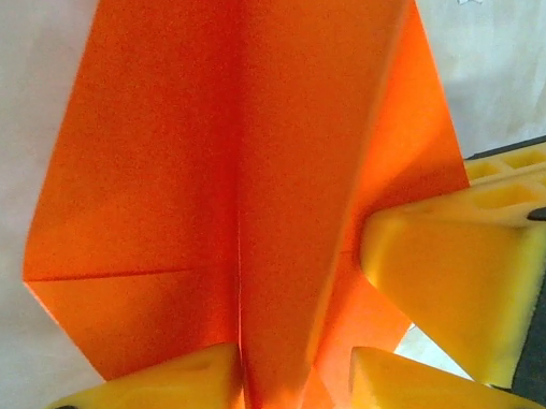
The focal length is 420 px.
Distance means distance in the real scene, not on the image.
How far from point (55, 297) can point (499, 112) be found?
0.527 ft

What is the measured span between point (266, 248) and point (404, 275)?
0.029 meters

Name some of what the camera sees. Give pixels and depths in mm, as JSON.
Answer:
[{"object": "paper", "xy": [192, 164], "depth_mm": 89}]

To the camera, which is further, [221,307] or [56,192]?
[221,307]

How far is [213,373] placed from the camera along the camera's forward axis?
7.7 cm

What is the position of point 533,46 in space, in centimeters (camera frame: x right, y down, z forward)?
(10.3, -6.3, 16.3)

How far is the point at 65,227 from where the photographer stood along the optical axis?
8.0 cm

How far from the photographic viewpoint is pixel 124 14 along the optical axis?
76 millimetres

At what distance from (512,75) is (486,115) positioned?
0.067ft

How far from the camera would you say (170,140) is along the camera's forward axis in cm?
8.6

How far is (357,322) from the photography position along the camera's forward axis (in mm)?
109

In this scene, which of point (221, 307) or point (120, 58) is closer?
point (120, 58)

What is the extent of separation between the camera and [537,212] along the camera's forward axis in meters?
0.069

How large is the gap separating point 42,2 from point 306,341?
0.241 feet

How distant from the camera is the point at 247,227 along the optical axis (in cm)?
9.2

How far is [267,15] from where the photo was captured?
79 mm

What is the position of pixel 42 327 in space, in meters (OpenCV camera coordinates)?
(-0.045, 0.024, 0.084)
